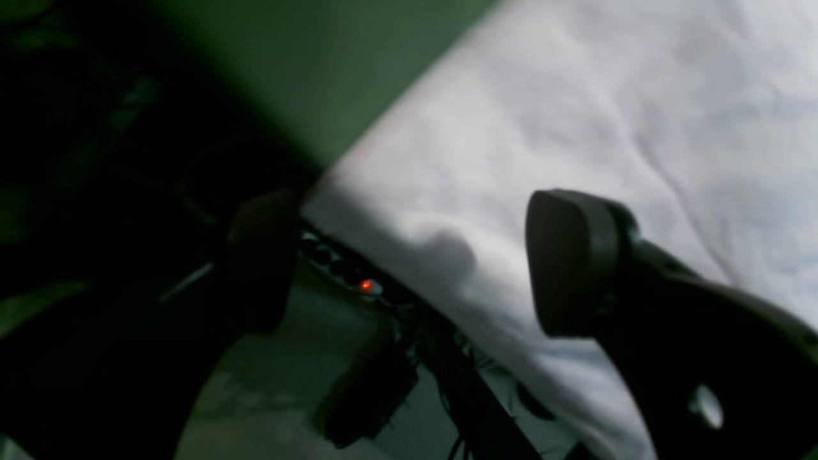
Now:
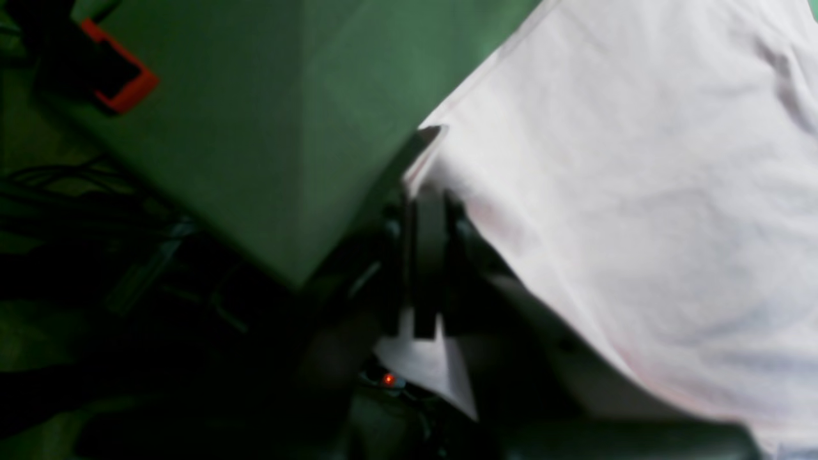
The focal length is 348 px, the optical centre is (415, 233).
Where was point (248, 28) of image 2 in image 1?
out of view
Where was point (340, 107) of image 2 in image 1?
out of view
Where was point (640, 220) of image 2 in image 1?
[767, 130]
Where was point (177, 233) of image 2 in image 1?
[133, 101]
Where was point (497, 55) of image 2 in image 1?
out of view
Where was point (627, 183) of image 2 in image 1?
[766, 77]
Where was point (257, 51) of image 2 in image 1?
out of view
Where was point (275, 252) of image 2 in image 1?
[286, 100]
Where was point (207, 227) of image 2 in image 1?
[175, 43]
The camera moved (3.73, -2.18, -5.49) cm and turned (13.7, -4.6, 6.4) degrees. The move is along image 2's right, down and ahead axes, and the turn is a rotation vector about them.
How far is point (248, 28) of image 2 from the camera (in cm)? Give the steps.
Same point in image 1: out of view, so can't triangulate
Depth ≈ 20.0 cm
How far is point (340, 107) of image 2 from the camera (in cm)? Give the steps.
Same point in image 1: out of view, so can't triangulate
Depth ≈ 20.1 cm
